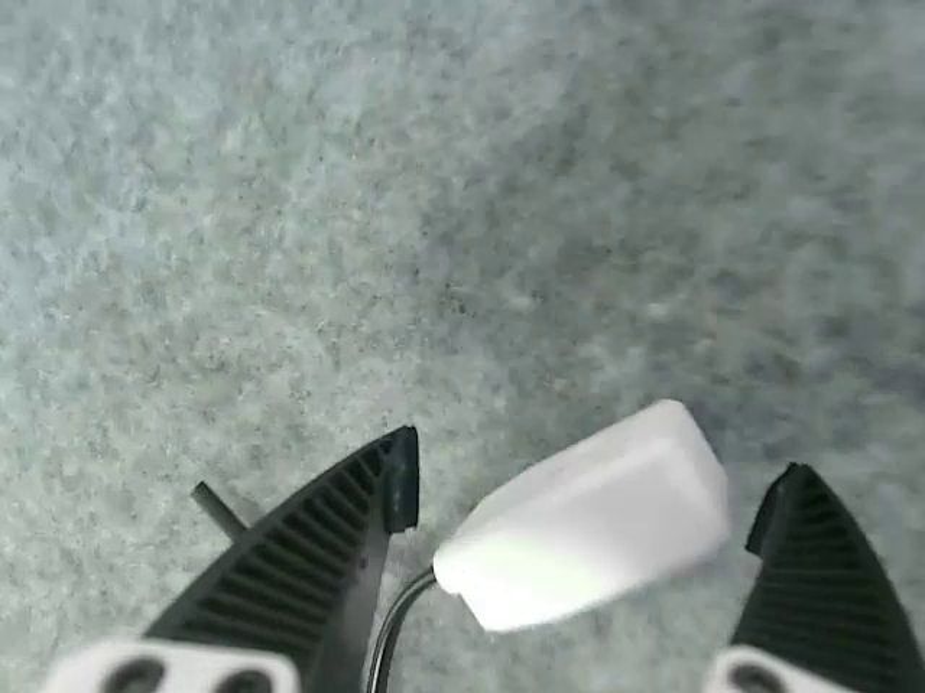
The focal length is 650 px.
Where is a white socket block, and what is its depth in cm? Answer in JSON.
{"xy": [593, 524], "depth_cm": 10.9}
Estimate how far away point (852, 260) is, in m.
0.119
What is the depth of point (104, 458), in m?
0.181
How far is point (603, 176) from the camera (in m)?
0.133
